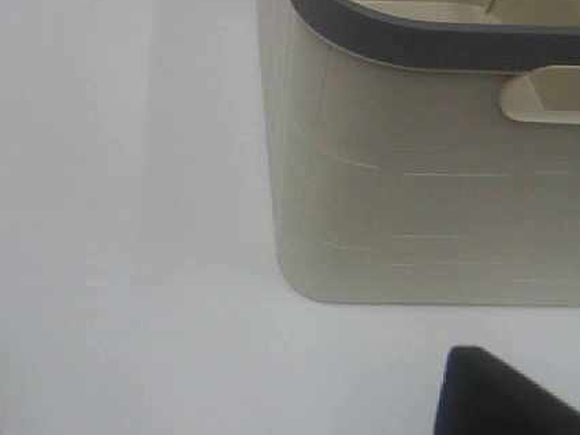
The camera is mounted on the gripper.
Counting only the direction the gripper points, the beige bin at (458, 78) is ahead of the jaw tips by 161 mm.
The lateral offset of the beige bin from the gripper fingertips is 95 mm right.
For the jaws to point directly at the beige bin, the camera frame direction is up.
